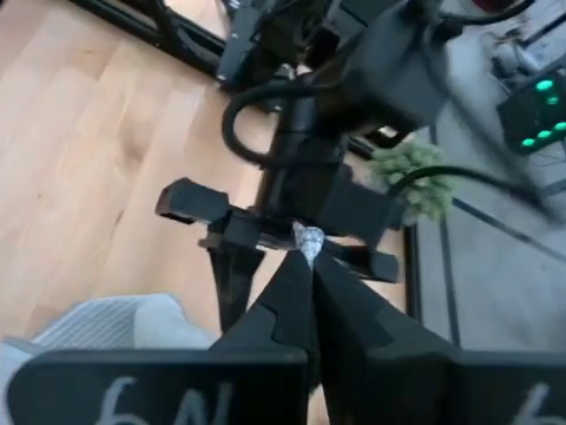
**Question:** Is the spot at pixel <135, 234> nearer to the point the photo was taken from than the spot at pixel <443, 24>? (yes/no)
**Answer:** No

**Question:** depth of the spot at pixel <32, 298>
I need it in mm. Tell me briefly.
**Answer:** 376 millimetres or so.

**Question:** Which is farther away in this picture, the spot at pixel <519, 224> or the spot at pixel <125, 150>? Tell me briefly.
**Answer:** The spot at pixel <519, 224> is the farther one.

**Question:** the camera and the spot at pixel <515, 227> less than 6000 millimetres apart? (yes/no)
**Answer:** Yes

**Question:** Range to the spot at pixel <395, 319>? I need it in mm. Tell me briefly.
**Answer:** I'd estimate 70 millimetres.

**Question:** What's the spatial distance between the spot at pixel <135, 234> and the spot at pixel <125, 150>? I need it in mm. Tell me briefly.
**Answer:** It comes to 117 millimetres.

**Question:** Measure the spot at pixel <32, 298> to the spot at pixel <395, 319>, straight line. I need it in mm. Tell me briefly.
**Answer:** It's about 418 millimetres.

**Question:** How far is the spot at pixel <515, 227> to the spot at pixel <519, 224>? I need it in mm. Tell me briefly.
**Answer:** Approximately 67 millimetres.

